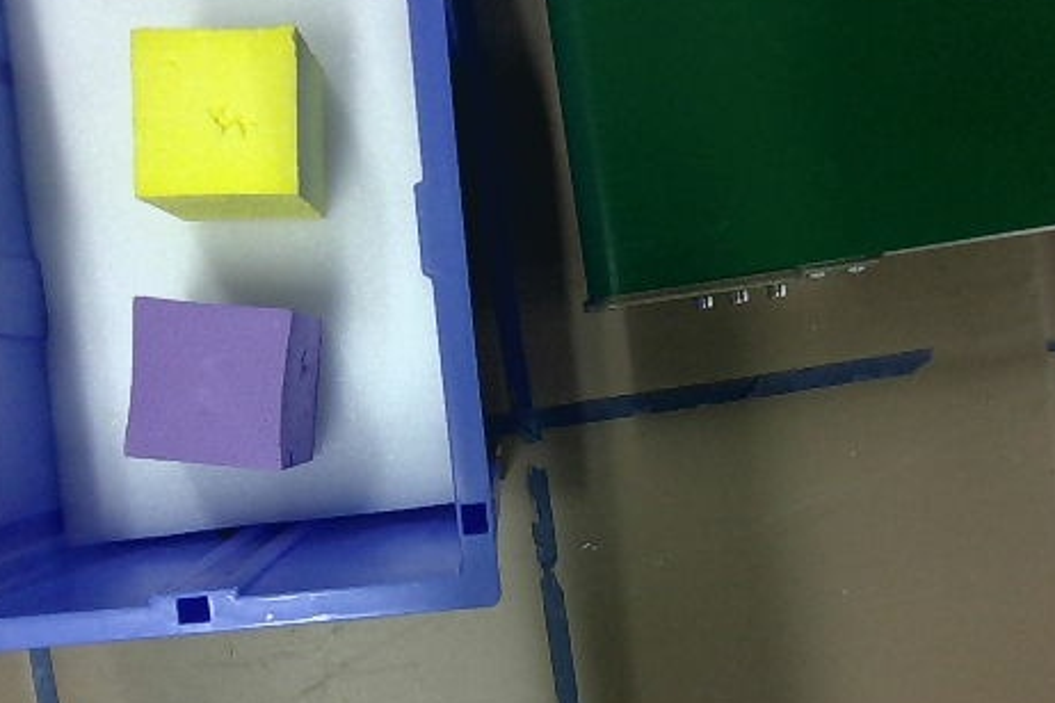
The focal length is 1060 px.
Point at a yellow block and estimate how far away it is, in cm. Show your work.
Pixel: (224, 119)
Opposite edges: (221, 27), (228, 214)
Span in pixels = sqrt((228 - 221)^2 + (214 - 27)^2) = 187 px
Actual span: about 6.7 cm
Depth = focal length * actual span / span in pixels = 1060 * 6.7 / 187 = 38.0 cm
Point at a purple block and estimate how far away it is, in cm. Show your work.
Pixel: (220, 380)
Opposite edges: (134, 378), (318, 393)
Span in pixels = sqrt((318 - 134)^2 + (393 - 378)^2) = 185 px
Actual span: about 7.4 cm
Depth = focal length * actual span / span in pixels = 1060 * 7.4 / 185 = 42.4 cm
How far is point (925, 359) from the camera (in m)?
0.476
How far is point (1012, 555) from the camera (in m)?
0.483
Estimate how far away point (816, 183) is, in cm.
40.3
